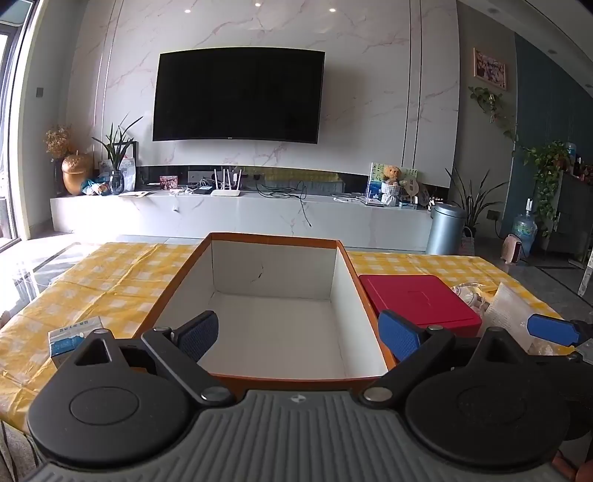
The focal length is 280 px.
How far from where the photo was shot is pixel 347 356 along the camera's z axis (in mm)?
315

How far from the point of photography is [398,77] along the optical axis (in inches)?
66.03

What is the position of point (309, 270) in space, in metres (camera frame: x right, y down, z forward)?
(0.019, 0.036, 0.444)

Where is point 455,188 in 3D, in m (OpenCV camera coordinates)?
(1.313, -0.494, 2.008)

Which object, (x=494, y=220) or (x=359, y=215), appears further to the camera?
(x=494, y=220)

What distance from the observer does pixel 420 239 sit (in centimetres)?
188.9

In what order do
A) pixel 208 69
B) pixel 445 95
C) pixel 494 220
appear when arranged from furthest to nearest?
pixel 494 220, pixel 445 95, pixel 208 69

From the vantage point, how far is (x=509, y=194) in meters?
2.035

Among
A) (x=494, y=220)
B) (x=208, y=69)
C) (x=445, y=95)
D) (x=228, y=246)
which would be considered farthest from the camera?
(x=494, y=220)

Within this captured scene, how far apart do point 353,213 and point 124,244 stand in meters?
1.437

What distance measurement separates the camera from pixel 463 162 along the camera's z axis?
193.9cm

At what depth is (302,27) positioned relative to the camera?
1515 millimetres

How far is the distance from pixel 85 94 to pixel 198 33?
1.088 meters

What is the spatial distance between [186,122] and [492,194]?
2.589m

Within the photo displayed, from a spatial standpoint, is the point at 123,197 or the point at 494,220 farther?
the point at 494,220

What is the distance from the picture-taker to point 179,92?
1.553m

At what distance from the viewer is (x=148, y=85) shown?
5.207 ft

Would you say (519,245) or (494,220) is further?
(494,220)

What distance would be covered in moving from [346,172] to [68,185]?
217.6 centimetres

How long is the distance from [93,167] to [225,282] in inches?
84.55

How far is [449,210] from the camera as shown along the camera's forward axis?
160.8 cm

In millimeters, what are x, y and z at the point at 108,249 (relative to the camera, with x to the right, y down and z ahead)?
(-485, 5, 593)

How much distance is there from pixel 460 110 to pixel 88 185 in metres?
3.017
